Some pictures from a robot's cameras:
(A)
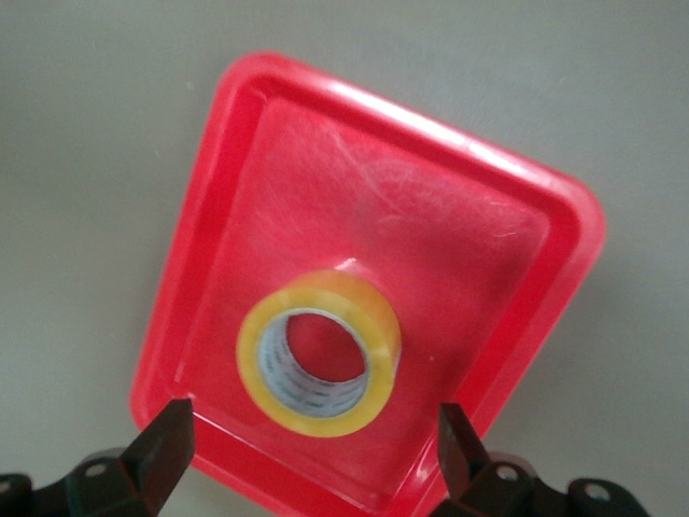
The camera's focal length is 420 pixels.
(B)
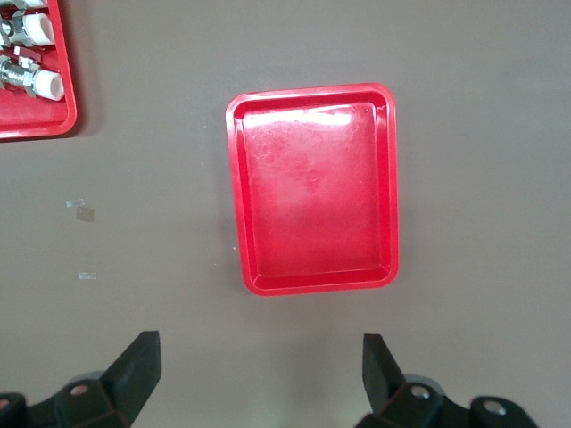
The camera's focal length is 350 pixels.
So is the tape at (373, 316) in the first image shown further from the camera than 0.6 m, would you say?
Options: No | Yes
No
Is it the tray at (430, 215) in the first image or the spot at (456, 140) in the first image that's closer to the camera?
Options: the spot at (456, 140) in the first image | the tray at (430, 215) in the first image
the spot at (456, 140) in the first image
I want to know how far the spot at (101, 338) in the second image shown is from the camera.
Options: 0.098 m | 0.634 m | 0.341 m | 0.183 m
0.634 m
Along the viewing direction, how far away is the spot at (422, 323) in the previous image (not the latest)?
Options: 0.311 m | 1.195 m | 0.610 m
0.311 m
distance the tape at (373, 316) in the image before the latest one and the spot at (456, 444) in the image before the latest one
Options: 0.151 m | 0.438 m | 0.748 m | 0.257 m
0.151 m
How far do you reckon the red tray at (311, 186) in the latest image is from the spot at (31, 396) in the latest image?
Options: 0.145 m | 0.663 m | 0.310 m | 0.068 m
0.663 m
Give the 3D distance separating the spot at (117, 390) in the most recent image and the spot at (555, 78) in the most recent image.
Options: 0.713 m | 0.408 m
0.713 m
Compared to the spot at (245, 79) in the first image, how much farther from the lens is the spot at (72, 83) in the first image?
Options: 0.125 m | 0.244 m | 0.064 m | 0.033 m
0.064 m
